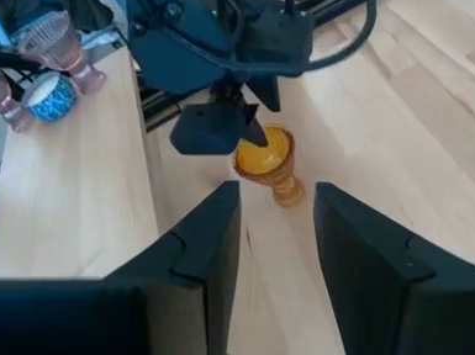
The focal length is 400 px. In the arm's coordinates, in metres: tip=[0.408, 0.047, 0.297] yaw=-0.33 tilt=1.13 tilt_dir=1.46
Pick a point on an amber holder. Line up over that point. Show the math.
Amber holder: pixel (264, 158)
Going straight down, the gripper lands: below the picture
Offset right in the picture ≈ -0.087 m
Offset up in the picture ≈ 0.192 m
Picture right, in the arm's axes = (cos(yaw), sin(yaw)) = (cos(-0.33), sin(-0.33)) = (0.946, -0.324)
Picture up, in the arm's axes = (-sin(yaw), cos(yaw)) = (0.324, 0.946)
Move = offset right × picture right + offset up × picture up = -0.087 × (0.946, -0.324) + 0.192 × (0.324, 0.946) = (-0.020, 0.210) m
New position = tip + move = (0.408, 0.047) + (-0.020, 0.210) = (0.388, 0.257) m
Length of the move = √((-0.020)² + 0.210²) = 0.211 m
Already lined up (within 0.02 m)? 0.211 ≥ 0.02, so no
